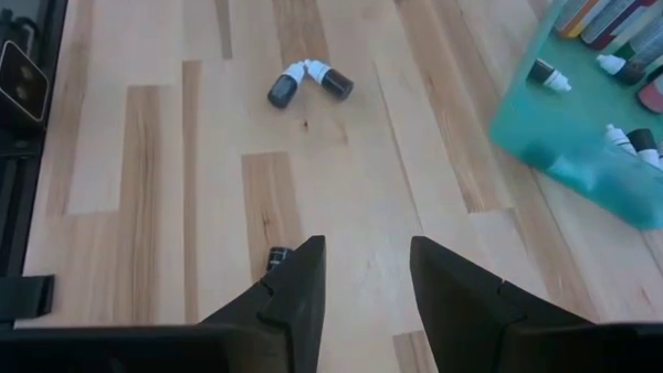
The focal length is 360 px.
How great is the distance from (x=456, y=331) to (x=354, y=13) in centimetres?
37.0

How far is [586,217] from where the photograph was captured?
12.22 inches

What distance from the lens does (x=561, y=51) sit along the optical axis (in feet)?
1.313

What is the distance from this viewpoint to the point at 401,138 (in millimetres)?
317

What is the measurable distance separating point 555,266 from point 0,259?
0.398m

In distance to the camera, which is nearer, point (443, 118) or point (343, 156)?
point (343, 156)

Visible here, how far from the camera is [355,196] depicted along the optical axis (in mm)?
287

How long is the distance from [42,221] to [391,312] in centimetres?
24.9

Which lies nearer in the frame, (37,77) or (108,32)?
(37,77)

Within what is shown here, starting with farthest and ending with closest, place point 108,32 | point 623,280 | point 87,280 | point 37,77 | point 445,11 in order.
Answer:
point 445,11 → point 108,32 → point 623,280 → point 37,77 → point 87,280

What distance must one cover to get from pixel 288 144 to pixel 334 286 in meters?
0.121

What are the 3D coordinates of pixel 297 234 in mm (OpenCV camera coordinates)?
(-25, 36, 267)

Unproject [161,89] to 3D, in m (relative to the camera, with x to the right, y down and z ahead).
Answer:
(-0.143, -0.081, 0.303)

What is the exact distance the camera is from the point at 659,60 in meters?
0.398

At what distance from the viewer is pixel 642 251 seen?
0.999ft

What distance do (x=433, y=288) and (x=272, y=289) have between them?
4.0 cm

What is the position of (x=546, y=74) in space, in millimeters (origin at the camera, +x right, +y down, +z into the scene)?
(217, -113, 359)

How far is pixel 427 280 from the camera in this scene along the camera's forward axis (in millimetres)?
90

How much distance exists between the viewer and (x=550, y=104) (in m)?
0.362

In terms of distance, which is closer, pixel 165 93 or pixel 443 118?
pixel 165 93

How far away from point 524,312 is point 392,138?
0.867ft

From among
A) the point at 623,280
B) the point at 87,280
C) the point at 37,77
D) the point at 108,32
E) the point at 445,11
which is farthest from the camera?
the point at 445,11

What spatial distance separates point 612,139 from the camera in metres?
0.335
